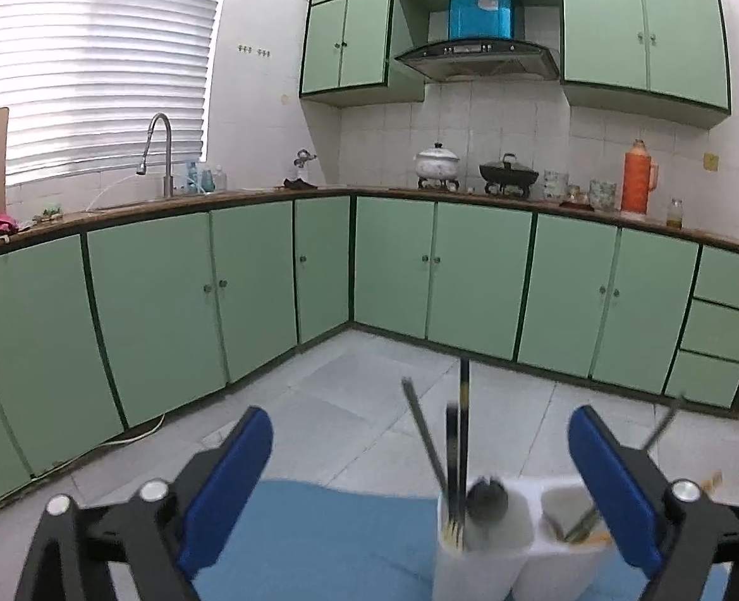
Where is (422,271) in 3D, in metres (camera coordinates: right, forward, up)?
(0.264, 1.928, 0.144)

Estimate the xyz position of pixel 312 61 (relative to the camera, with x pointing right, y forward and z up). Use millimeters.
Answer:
(-406, 2108, 1504)

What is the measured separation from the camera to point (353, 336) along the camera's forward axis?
2.180 metres

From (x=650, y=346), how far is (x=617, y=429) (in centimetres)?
40.3

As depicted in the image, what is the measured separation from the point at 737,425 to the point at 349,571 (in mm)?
1910

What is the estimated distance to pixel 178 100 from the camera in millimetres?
1590

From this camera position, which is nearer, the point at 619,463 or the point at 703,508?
the point at 703,508

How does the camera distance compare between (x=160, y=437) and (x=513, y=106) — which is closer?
(x=160, y=437)

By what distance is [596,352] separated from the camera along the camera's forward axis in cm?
151.1

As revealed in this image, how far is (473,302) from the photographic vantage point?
1812 millimetres

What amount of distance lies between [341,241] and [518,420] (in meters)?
1.263

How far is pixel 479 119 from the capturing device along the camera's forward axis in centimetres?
208.7

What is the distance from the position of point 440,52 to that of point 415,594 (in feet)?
6.769

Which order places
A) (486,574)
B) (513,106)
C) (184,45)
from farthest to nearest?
(513,106), (184,45), (486,574)

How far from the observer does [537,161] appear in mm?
1955

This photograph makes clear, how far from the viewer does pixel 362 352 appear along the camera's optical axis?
1985 millimetres

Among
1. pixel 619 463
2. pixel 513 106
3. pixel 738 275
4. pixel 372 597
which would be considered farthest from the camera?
pixel 513 106

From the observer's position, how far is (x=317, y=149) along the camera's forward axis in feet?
8.209

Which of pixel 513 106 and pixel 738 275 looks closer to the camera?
pixel 738 275

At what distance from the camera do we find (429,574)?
314 mm

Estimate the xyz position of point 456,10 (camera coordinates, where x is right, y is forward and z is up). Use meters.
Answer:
(0.419, 1.669, 1.611)

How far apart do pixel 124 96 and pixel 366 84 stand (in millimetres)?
1302

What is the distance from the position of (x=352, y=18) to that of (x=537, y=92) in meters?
1.180
